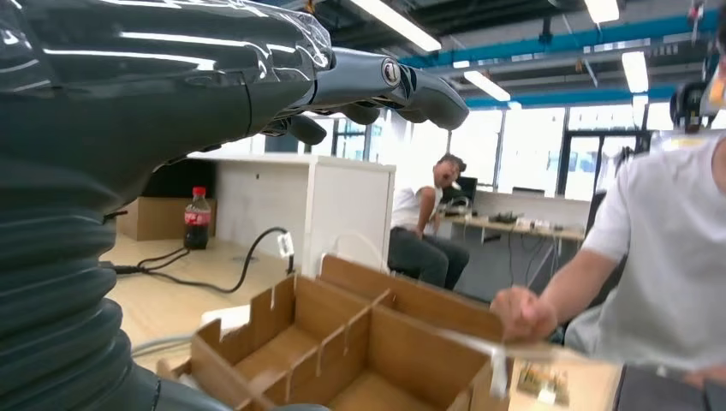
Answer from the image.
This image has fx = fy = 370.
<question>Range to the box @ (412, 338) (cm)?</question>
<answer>That's 24 centimetres.</answer>
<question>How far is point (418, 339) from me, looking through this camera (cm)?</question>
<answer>Roughly 24 centimetres.</answer>
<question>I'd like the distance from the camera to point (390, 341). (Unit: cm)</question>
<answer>Approximately 25 centimetres.</answer>
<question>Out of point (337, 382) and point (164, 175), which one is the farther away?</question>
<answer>Point (164, 175) is more distant.</answer>
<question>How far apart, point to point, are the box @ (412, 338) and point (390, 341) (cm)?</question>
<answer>The distance is about 2 centimetres.</answer>
